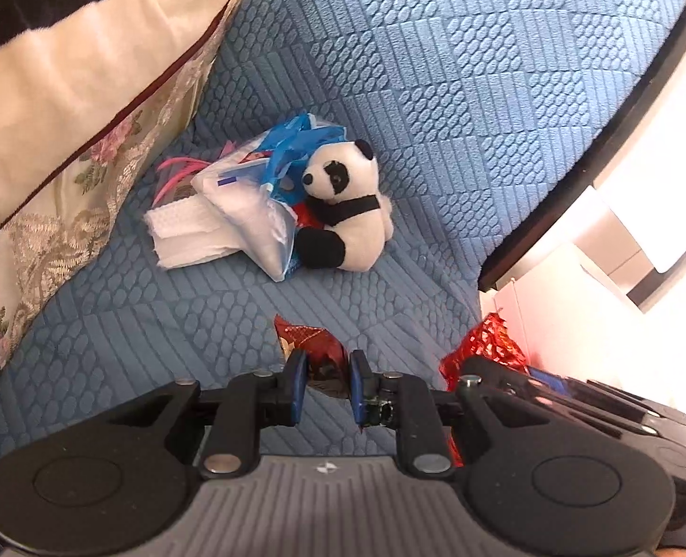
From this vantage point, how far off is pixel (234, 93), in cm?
About 28.3 cm.
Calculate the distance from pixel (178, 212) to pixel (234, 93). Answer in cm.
Straight line: 13.6 cm.
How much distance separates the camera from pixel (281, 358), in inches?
It's about 9.1 in away.
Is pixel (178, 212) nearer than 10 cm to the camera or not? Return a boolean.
false
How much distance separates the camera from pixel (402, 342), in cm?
Looks like 29.2 cm.
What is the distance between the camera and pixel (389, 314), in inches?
About 12.0 in.
